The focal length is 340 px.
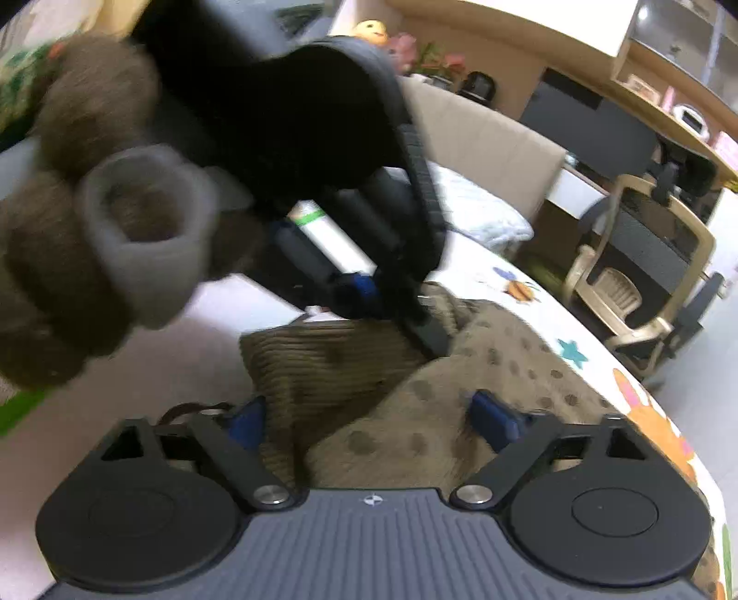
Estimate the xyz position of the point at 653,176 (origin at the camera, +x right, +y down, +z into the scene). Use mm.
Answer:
(1347, -671, 1164)

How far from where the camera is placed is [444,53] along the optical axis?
4.407ft

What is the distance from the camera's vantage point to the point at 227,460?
0.07 metres

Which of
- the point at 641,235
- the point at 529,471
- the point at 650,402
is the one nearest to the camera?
the point at 529,471

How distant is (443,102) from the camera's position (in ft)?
4.15

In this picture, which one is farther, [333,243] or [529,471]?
[333,243]

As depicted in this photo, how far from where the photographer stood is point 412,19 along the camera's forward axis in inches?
62.86

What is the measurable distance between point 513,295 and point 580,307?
0.94 m

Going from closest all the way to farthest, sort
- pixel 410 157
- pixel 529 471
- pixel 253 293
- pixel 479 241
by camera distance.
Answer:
pixel 529 471
pixel 410 157
pixel 253 293
pixel 479 241

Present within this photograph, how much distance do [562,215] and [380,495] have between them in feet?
5.25

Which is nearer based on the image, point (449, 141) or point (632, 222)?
point (632, 222)

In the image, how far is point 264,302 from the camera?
0.718ft

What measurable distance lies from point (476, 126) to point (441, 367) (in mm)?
1382

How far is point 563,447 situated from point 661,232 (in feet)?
4.38

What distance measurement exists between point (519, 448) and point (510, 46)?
2.12 metres

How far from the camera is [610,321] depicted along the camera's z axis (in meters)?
0.96

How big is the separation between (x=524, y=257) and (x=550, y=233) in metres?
0.18

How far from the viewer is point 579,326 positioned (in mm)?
395

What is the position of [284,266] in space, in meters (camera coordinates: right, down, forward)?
(-0.041, -0.022, 0.152)

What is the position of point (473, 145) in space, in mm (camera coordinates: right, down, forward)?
(402, -692, 1251)

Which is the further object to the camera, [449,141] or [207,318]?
[449,141]

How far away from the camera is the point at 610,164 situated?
1220mm

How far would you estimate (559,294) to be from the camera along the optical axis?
1.38 meters
